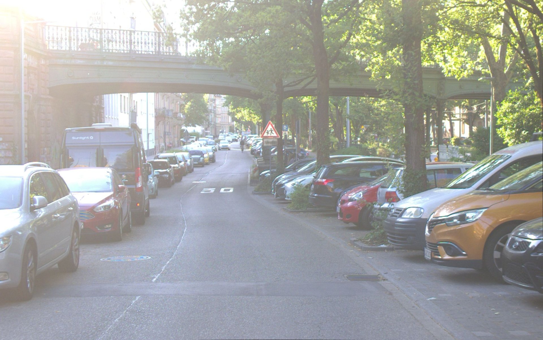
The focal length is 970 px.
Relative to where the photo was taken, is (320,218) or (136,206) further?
(320,218)

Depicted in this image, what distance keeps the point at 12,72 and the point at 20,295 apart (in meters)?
30.1

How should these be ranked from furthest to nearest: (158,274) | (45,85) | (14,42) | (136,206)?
(45,85), (14,42), (136,206), (158,274)

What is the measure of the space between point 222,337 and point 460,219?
4.34 meters

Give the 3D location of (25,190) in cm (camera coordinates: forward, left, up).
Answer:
(1135, 286, -28)

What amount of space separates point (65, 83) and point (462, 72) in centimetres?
2198

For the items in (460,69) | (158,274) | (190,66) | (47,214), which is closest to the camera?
(47,214)

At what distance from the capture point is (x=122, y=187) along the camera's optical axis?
19.7 m

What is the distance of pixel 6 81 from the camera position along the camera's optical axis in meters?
38.9

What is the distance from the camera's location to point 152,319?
9.41 meters

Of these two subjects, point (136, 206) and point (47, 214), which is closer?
point (47, 214)

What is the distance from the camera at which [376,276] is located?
42.9ft

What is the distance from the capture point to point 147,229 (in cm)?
2313

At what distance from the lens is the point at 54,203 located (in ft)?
37.6

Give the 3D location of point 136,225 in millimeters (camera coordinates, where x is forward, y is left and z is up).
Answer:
(21586, 2974, -1301)

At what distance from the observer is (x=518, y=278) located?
970cm

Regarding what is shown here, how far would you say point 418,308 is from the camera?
10103 mm

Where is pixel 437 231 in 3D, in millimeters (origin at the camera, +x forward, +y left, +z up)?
(12190, -2107, -807)

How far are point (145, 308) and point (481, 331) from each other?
3409 millimetres

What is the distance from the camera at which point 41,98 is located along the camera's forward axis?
4169 centimetres

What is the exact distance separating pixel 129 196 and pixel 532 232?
11485 millimetres

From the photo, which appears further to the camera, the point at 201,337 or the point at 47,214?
the point at 47,214

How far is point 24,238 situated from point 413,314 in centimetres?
419
